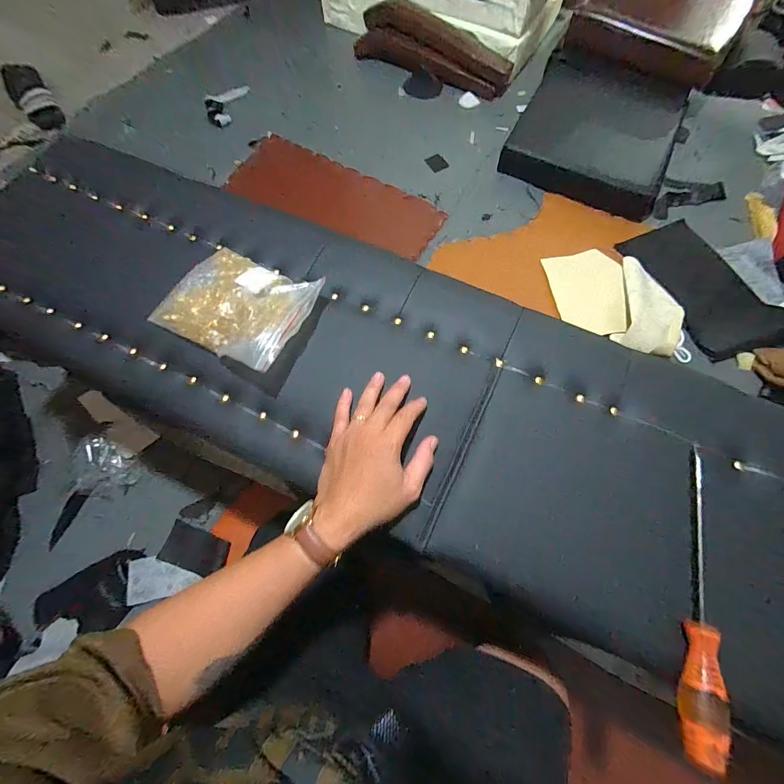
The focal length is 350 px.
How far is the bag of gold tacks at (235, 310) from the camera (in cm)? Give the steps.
Edges: (185, 275), (297, 333)
Real size ~ 16.1 cm
Apparent size = sqrt((297 - 185)**2 + (333 - 275)**2) = 126 px
Distance = focal length * real size / apparent size = 350 * 16.1 / 126 = 44.7 cm
